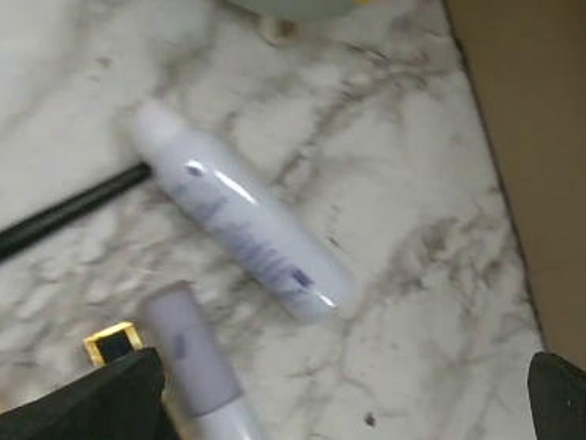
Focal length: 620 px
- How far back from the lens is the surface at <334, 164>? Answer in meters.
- 0.444 meters
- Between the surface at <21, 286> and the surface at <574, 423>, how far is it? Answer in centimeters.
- 30.7 centimeters
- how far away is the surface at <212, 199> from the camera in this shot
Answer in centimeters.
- 36.0 centimeters
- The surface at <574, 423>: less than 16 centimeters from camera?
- yep
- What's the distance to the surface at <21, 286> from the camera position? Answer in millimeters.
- 346 millimeters
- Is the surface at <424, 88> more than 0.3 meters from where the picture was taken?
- yep
